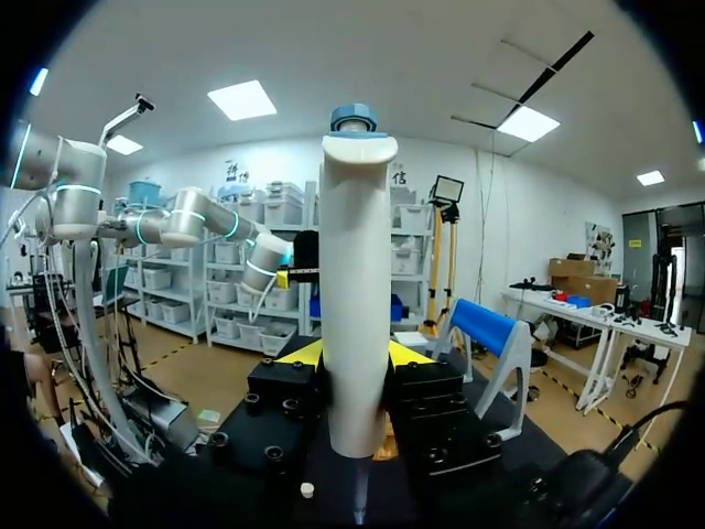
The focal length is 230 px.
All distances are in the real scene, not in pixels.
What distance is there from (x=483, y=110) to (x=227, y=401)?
3.458 m

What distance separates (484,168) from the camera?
262.3cm

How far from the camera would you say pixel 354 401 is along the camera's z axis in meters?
0.075

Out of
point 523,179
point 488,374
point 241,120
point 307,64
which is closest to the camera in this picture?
point 307,64

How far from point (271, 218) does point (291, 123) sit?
1239mm

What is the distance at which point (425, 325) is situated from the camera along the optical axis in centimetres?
199.2

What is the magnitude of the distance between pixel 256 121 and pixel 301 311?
223.0 cm

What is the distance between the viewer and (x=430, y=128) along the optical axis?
2.337 m

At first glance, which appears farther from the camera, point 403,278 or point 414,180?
point 414,180

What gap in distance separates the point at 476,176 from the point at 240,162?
313.3 centimetres

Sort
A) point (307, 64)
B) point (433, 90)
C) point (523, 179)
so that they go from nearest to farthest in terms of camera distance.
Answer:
point (307, 64), point (433, 90), point (523, 179)

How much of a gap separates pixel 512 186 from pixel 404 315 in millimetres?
2358

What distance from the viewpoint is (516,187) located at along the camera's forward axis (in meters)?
2.619

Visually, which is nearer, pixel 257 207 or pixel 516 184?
pixel 257 207

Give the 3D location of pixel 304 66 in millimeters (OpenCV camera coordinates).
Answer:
(-437, -1575, 1403)

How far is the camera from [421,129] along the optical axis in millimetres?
2389

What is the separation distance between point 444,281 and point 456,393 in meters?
2.707

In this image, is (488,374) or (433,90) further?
(488,374)

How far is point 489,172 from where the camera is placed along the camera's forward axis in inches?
103.26

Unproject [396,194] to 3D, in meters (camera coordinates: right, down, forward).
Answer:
(0.449, -0.735, 2.621)

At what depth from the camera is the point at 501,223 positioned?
8.596 feet

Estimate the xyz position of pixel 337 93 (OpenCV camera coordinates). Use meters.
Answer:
(-0.189, -1.561, 1.806)

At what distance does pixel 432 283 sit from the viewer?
1991 millimetres
